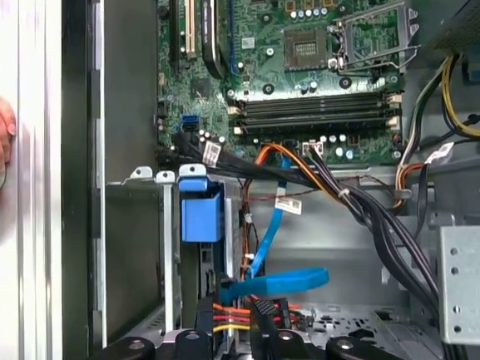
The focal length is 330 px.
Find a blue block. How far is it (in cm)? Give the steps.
Position in the image: (201, 214)
Edges: (201, 199), (203, 242)
Size in the image = √((203 - 201)² + (242 - 199)²) = 43 px
Real size ≈ 2.7 cm
Depth = focal length · real size / size in the image = 330 · 2.7 / 43 = 20.7 cm
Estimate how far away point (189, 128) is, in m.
0.353
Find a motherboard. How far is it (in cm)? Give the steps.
Position in the image: (292, 65)
Edges: (159, 72), (401, 75)
Size in the image = √((401 - 159)² + (75 - 72)²) = 242 px
Real size ≈ 24.8 cm
Depth = focal length · real size / size in the image = 330 · 24.8 / 242 = 33.8 cm
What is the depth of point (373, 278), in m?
0.331
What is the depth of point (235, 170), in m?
0.282
